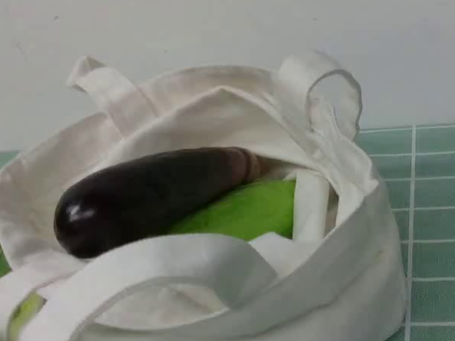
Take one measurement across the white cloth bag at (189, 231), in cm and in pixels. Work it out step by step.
Real span ≈ 19.3 cm
Edge pixels: (6, 256), (390, 204)
Apparent span = √((390 - 6)² + (256 - 204)²) = 388 px
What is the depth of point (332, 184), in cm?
43.6
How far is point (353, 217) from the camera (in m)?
0.33
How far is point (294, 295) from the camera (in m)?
0.31
